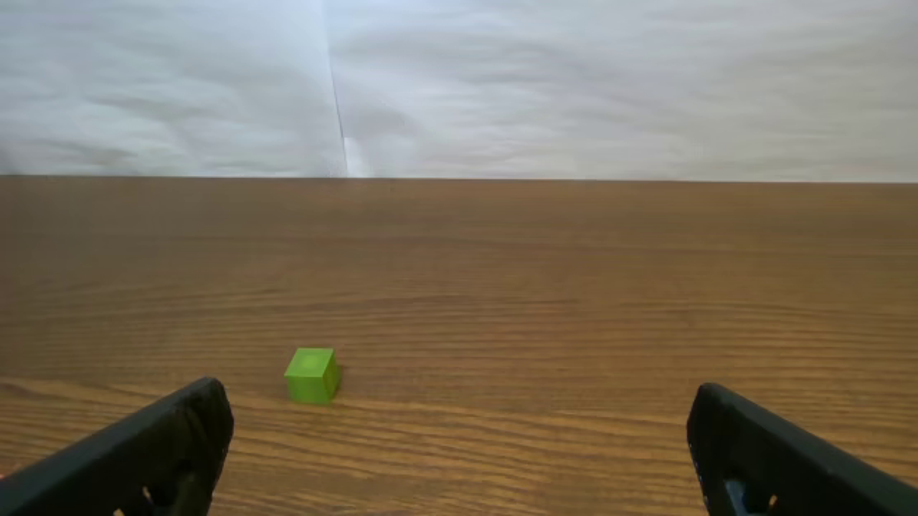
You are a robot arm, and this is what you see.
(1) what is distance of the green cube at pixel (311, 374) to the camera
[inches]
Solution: approximately 12.2 inches
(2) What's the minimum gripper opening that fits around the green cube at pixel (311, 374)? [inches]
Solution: approximately 1.4 inches
